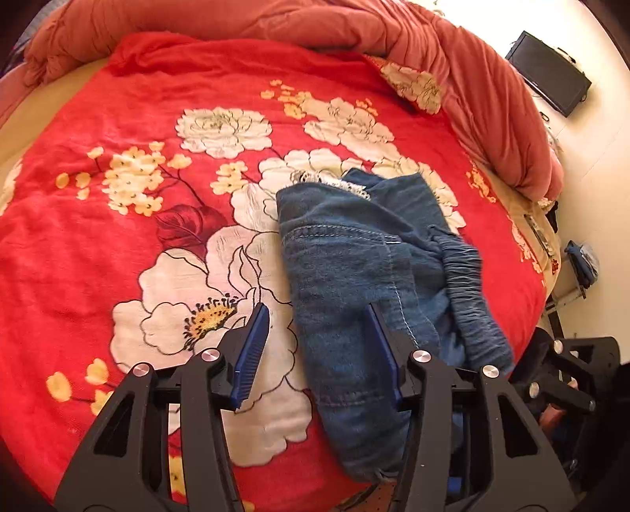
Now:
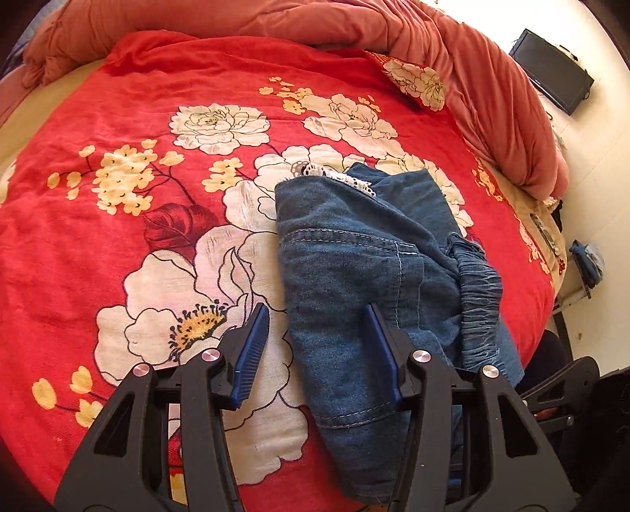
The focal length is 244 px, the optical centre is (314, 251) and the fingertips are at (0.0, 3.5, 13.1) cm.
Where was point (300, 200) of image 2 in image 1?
[298, 203]
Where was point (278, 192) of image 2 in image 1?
[279, 197]
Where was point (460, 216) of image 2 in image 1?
[452, 217]
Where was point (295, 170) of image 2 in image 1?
[294, 178]
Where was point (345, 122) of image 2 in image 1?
[343, 126]
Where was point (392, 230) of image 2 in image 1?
[381, 225]
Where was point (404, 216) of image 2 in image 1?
[396, 216]
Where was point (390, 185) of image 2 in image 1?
[384, 189]
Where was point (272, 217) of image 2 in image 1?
[276, 219]
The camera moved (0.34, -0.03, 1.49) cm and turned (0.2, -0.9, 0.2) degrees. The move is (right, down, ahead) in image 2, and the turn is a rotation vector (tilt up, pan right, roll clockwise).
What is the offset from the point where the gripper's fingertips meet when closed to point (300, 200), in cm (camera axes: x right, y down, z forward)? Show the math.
In image 1: (298, 203)
Lens distortion: small
Without the rotation = (298, 203) rotated by (-0.2, 0.9, -0.2) degrees = (302, 204)
Disparity in y = 204 - 200 = 4 px, too small to triangulate
Depth ≈ 13.7 cm
Right of the camera = (x - centre x) · depth / focal length = (300 - 314) · 13.7 / 244 = -0.8 cm
Down from the camera = (y - centre y) · depth / focal length = (200 - 251) · 13.7 / 244 = -2.9 cm
Offset = (right, down, depth) - fingertips = (-0.8, -2.9, 13.7) - (0.0, 3.5, 13.1) = (-0.8, -6.4, 0.6) cm
Between the fingers? no
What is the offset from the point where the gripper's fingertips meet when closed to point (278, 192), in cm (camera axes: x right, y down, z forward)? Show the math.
In image 1: (279, 197)
Lens distortion: small
Without the rotation = (279, 197) rotated by (-0.2, 0.9, -0.2) degrees = (283, 198)
Disparity in y = 198 - 192 = 6 px, too small to triangulate
Depth ≈ 14.6 cm
Right of the camera ≈ -2.2 cm
Down from the camera ≈ -3.7 cm
Offset = (right, down, depth) - fingertips = (-2.2, -3.7, 14.6) - (0.0, 3.5, 13.1) = (-2.2, -7.2, 1.5) cm
Between the fingers? no
